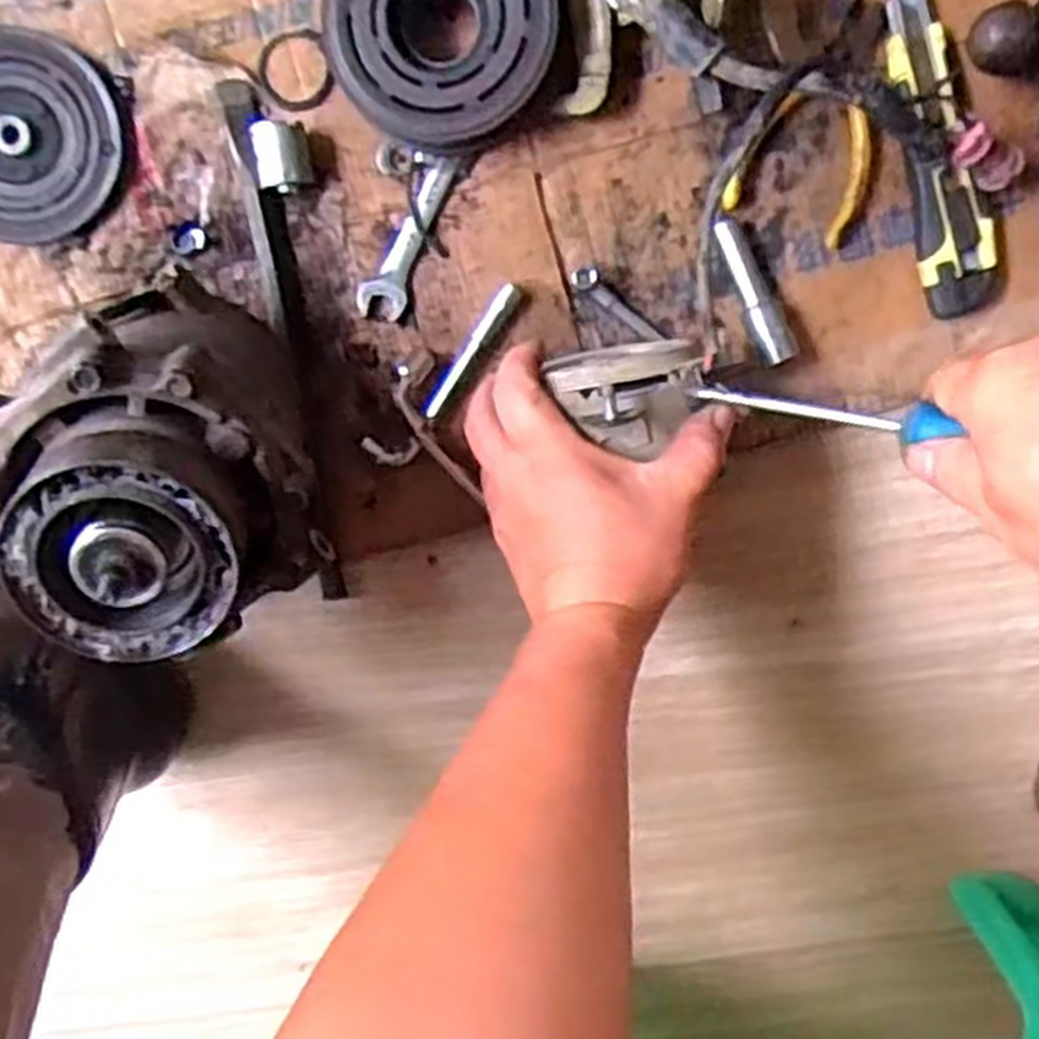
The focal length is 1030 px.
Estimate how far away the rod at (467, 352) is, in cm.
55.4
